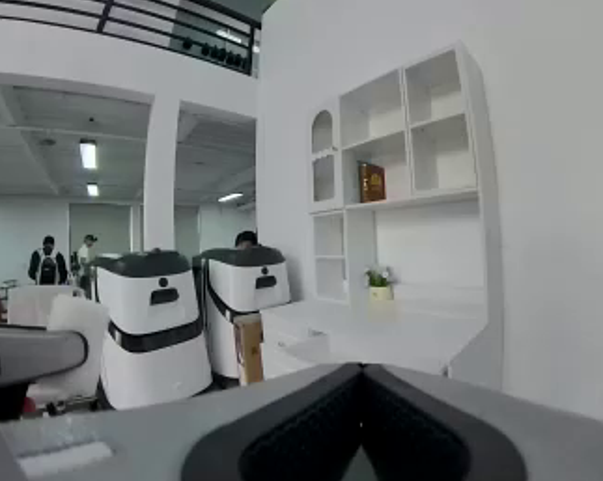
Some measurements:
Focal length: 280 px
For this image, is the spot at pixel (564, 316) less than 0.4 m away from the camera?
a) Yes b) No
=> b
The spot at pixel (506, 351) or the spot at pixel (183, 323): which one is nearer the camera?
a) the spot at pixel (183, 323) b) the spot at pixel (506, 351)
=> b
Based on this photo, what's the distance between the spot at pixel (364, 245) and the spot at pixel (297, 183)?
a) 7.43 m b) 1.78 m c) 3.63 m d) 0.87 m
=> d
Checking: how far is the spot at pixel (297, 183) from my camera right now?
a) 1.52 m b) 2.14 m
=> b
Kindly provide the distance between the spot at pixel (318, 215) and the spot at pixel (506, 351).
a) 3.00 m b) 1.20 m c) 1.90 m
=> b
